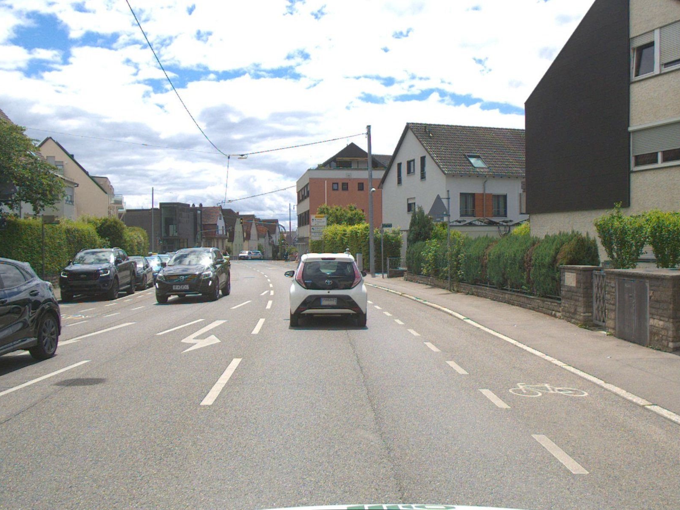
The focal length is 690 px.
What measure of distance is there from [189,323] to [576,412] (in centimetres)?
1000

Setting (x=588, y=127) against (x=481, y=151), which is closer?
(x=588, y=127)

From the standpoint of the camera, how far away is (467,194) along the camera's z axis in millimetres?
49155

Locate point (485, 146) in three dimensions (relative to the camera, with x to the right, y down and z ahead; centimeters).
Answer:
(1128, -801, 5293)

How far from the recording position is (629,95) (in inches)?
871

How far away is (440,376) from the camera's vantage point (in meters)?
8.49

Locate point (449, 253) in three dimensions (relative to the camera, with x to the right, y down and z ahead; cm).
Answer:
(392, -7, 2452)

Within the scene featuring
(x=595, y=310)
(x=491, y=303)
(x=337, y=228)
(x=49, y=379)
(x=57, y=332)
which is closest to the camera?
(x=49, y=379)

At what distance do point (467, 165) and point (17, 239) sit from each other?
32044 millimetres

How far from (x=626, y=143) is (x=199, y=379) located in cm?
1825

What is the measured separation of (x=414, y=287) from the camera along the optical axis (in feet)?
91.1

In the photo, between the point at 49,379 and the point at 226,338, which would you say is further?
the point at 226,338

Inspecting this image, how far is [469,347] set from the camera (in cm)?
1125

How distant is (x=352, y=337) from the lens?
1239 cm

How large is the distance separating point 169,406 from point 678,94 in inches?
750

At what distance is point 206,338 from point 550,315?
7807mm

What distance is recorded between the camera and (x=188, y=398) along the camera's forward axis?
730cm

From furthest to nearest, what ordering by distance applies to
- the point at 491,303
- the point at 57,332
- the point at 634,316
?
the point at 491,303 → the point at 634,316 → the point at 57,332

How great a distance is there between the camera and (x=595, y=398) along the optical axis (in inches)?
290

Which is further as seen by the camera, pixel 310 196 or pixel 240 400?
pixel 310 196

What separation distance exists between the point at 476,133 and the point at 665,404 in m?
49.5

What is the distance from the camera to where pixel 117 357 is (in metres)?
10.1

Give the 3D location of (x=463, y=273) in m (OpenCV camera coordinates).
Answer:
(4.31, 0.62, 23.86)
